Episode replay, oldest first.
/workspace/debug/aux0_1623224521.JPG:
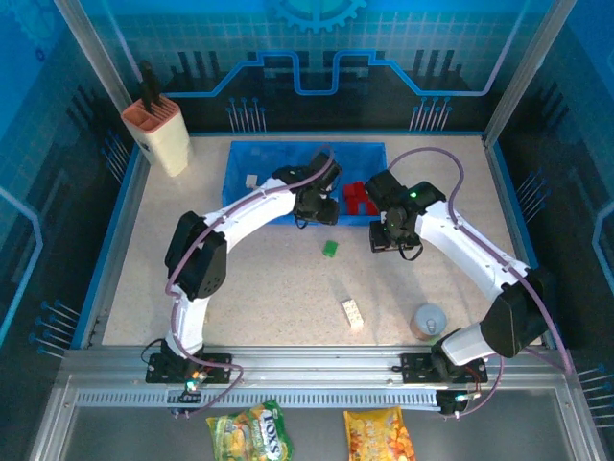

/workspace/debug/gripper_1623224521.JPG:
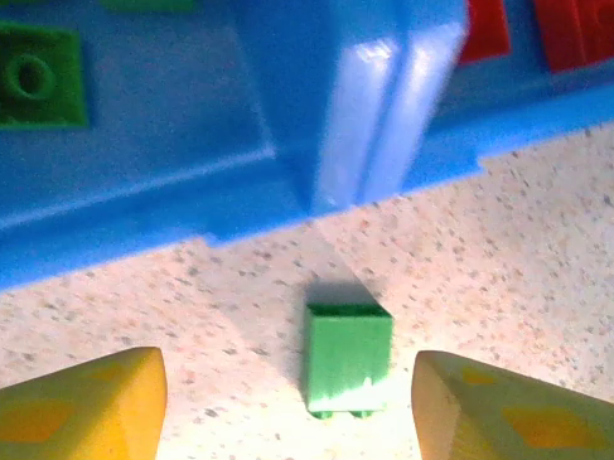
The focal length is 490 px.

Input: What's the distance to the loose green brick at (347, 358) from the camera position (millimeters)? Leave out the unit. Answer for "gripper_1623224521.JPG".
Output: 184
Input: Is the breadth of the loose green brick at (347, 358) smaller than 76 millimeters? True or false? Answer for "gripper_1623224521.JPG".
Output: true
